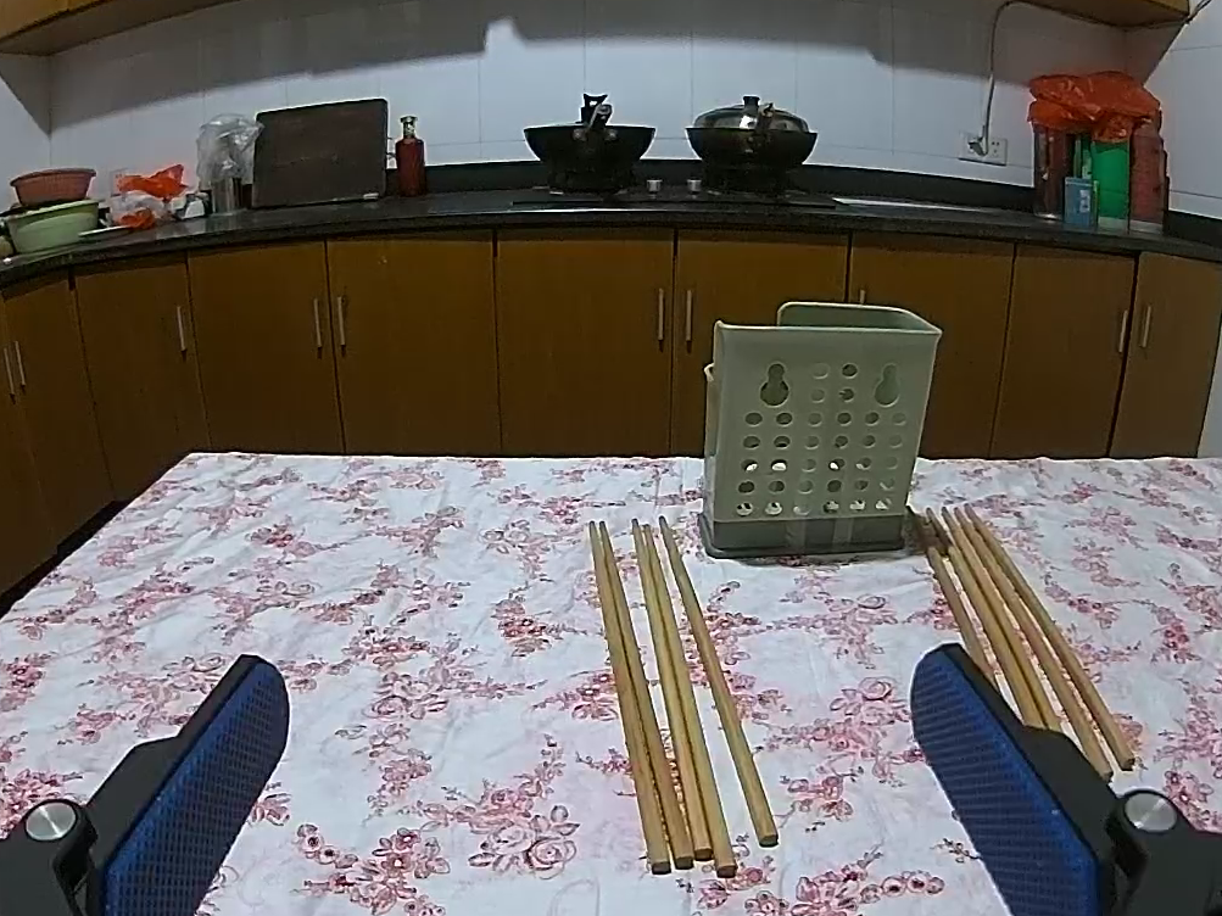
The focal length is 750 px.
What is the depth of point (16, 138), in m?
1.79
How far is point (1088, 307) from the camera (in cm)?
154.3
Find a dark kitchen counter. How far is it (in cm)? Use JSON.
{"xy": [724, 208], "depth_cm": 151.1}
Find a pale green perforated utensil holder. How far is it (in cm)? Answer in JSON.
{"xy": [807, 429], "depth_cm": 42.3}
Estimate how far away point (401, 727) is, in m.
0.31
